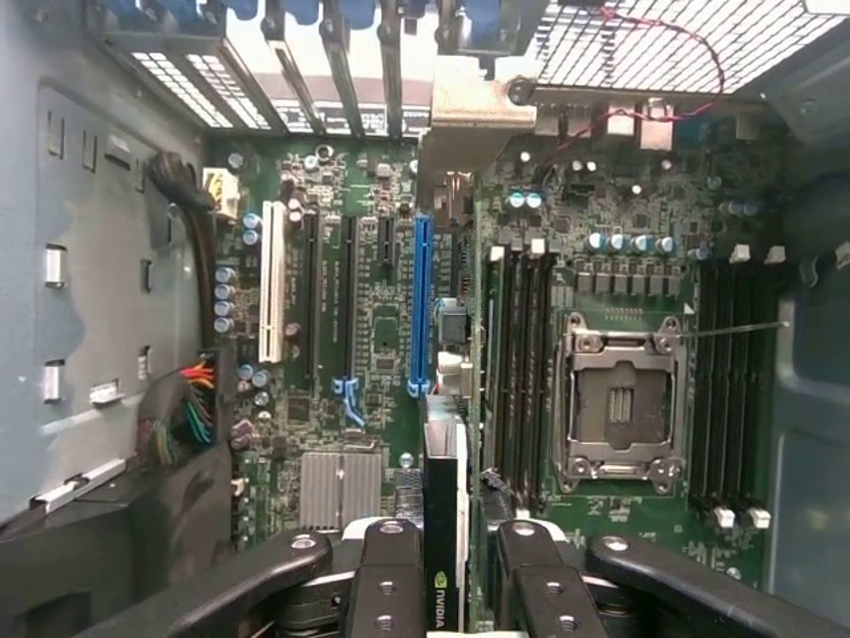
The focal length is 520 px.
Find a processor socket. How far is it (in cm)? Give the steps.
Position in the image: (618, 400)
Edge pixels: (617, 479), (621, 331)
Size in the image = √((621 − 617)² + (479 − 331)²) = 148 px
Actual size ≈ 8.4 cm
Distance from the camera = focal length × actual size / size in the image = 520 × 8.4 / 148 = 29.5 cm
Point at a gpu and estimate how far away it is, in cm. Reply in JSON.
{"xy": [444, 465], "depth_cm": 12.7}
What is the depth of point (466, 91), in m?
0.114
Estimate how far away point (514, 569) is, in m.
0.090
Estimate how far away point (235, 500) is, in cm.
29.4
